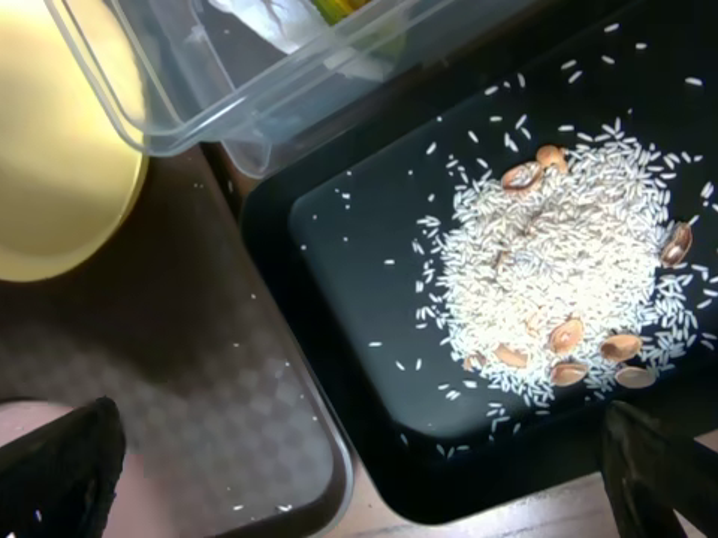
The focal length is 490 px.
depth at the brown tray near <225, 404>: 293 millimetres
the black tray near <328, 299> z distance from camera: 269 millimetres
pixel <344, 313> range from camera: 269 millimetres
